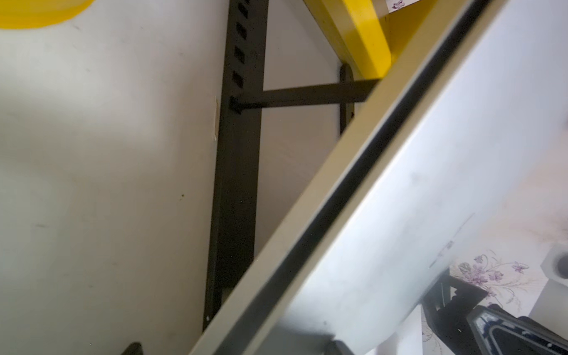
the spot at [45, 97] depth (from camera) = 72 millimetres
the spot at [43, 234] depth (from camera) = 68 millimetres
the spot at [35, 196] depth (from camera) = 67 millimetres
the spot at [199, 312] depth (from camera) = 114 millimetres
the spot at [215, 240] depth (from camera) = 122 millimetres
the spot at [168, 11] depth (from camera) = 116 millimetres
